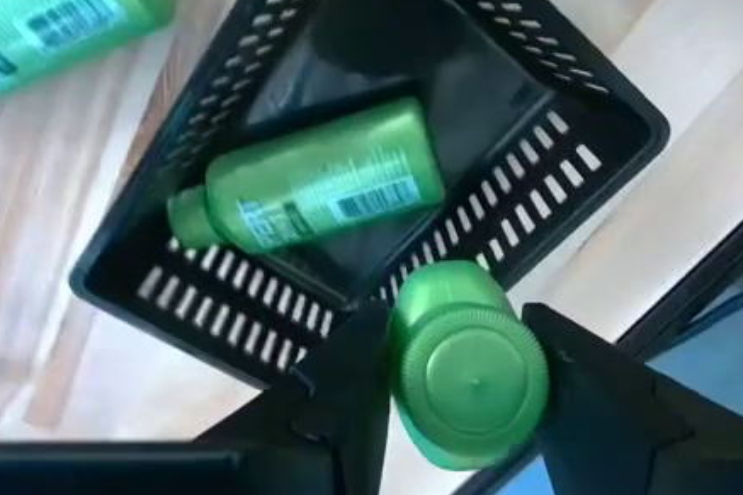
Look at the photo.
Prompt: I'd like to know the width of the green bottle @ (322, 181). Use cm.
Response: Probably around 3.8 cm.

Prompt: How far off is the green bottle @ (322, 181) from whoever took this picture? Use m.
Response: About 0.186 m from the camera.

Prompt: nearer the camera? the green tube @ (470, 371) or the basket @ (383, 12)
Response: The green tube is nearer the lens.

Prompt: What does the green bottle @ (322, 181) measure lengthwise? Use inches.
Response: 3.6 in, roughly.

